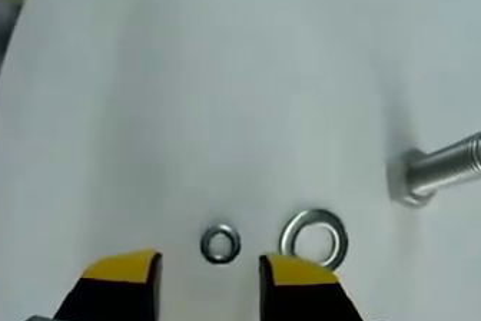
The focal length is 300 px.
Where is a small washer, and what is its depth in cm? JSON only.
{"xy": [222, 241], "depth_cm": 13.6}
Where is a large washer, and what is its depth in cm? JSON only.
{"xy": [315, 235], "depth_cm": 13.3}
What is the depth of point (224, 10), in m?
0.18
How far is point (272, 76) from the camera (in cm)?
16.2
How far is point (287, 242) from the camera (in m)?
0.13
